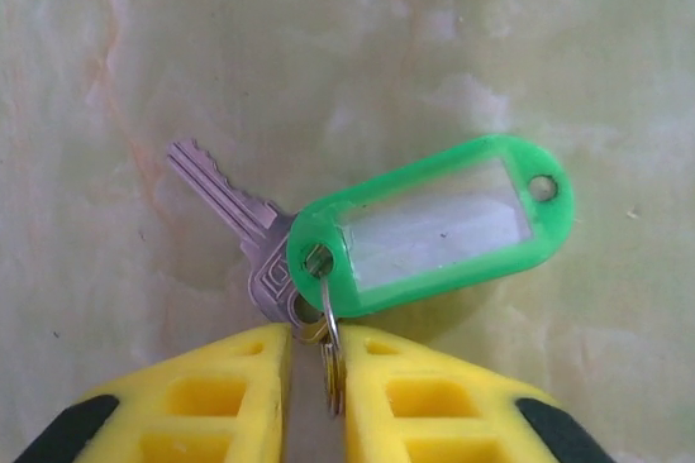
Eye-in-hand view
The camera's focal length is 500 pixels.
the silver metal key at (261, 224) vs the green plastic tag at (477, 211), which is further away The silver metal key is more distant.
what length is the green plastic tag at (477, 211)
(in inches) That's around 1.9 in.
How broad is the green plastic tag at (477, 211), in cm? Best guess: 2.2 cm.
